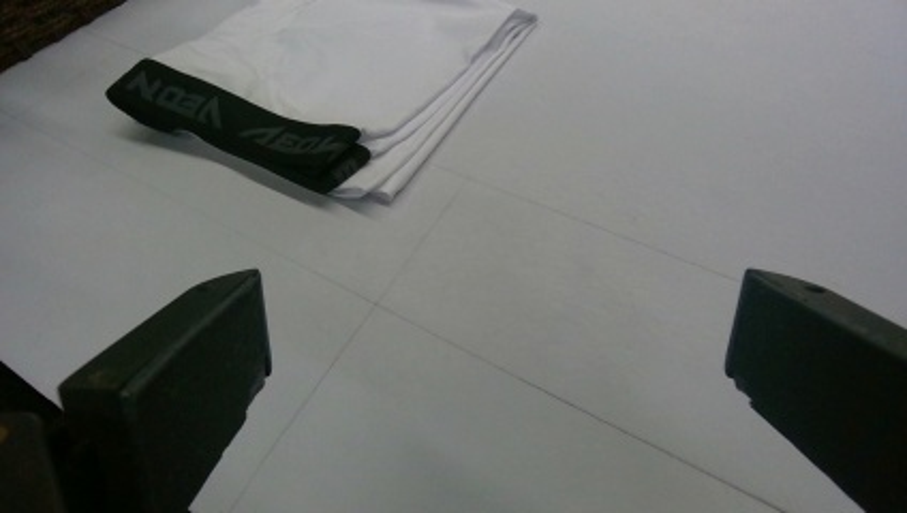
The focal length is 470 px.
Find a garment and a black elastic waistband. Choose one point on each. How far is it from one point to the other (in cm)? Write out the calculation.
Garment: at (366, 69), depth ≈ 31.9 cm
Black elastic waistband: at (306, 152), depth ≈ 25.3 cm
Gap across the image ≈ 7.5 cm
Depth gap = 31.9 - 25.3 = 6.6 cm
Total distance = √(gap across the image² + depth gap²) = √(7.5² + 6.6²) = 10.0 cm
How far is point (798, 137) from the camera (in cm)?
27.2
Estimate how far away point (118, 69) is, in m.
0.341
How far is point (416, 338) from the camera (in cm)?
21.3
